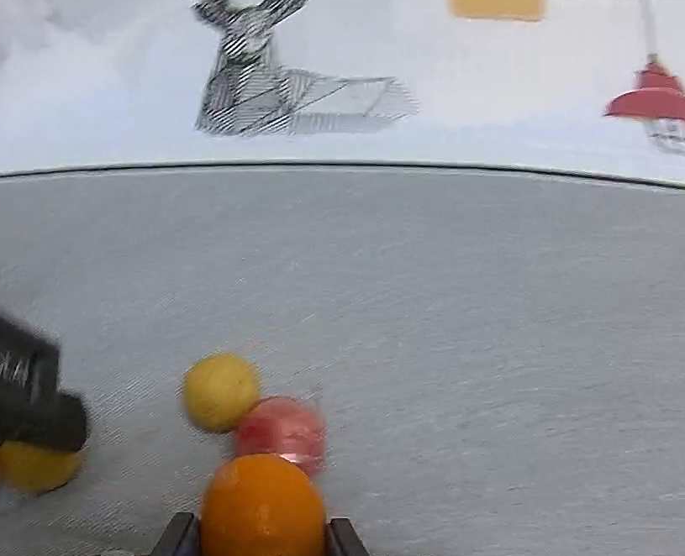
Q: Distance from camera to the spot at (673, 387): does it exceed 470 mm?
A. No
B. Yes
A: A
Q: How much distance separates the camera from the spot at (277, 174)?
A. 319 mm
B. 475 mm
A: A
Q: Can you tell if the spot at (541, 28) is more than 200 mm away from the camera?
A. No
B. Yes
A: B
Q: For this image, determine the depth of the spot at (41, 541).
A. 181 mm
B. 265 mm
A: A
Q: Report the depth value at the spot at (344, 515).
A. 187 mm
B. 89 mm
A: A
Q: Give an estimate of the distance between the spot at (541, 28) and the spot at (277, 174).
A. 88 mm
B. 191 mm
A: B
Q: please estimate depth for the spot at (160, 95)
A. 98 mm
B. 191 mm
C. 50 mm
D. 373 mm
A: D
Q: What is the distance between the camera and the spot at (283, 91)?
A. 247 mm
B. 168 mm
C. 536 mm
D. 364 mm
A: D
